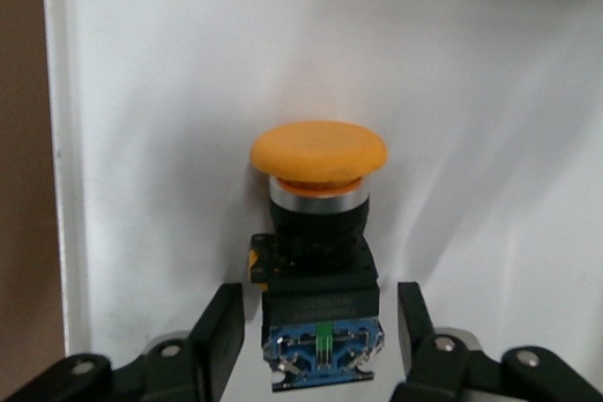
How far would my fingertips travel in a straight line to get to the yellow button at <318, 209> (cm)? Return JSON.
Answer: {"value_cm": 5.3}
